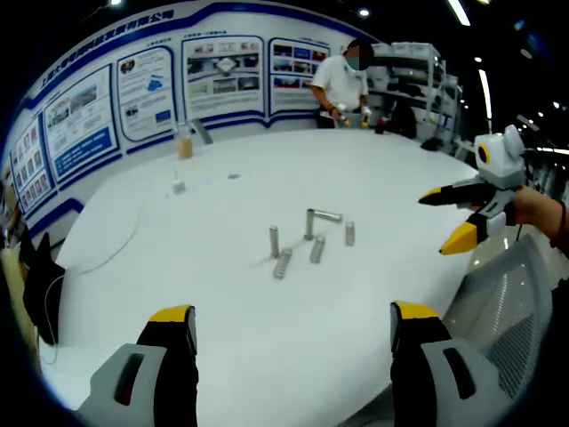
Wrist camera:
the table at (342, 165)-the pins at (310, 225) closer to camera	pins
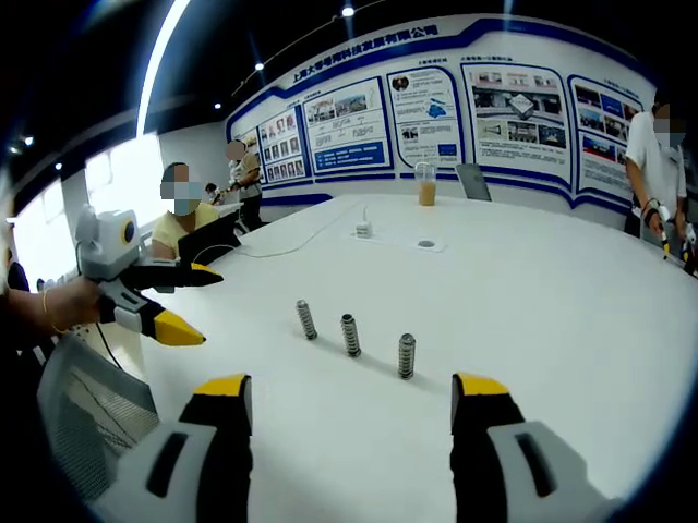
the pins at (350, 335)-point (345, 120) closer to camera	pins at (350, 335)
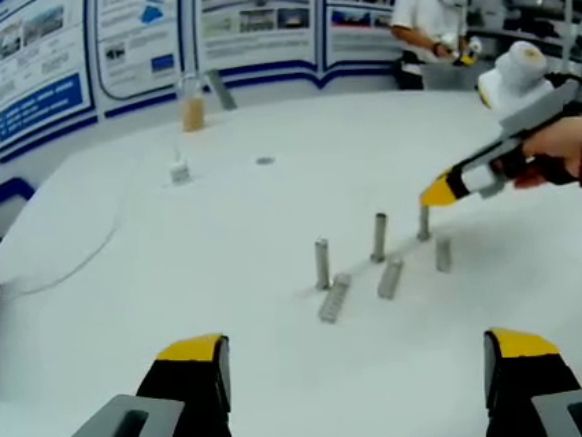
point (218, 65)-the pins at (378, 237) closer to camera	pins at (378, 237)
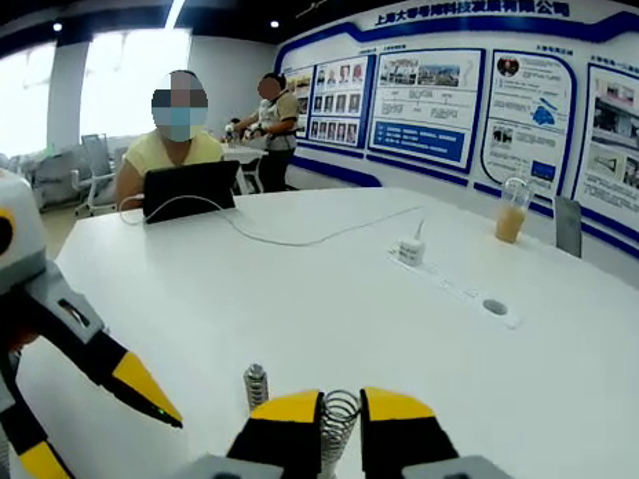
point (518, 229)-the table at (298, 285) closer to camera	table at (298, 285)
